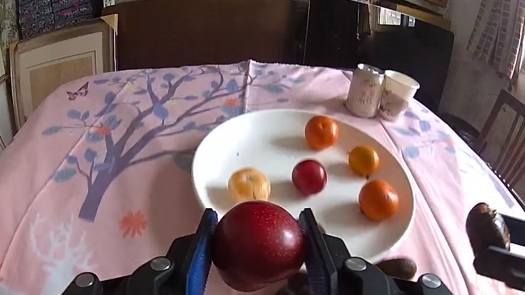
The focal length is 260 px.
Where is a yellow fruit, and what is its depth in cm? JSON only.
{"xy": [363, 159], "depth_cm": 30.2}
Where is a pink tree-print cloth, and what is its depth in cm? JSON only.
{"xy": [90, 187], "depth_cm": 26.4}
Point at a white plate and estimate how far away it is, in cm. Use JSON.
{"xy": [266, 140], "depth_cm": 35.4}
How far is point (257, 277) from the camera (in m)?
0.090
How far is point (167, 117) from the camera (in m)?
0.401
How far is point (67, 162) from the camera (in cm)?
29.2
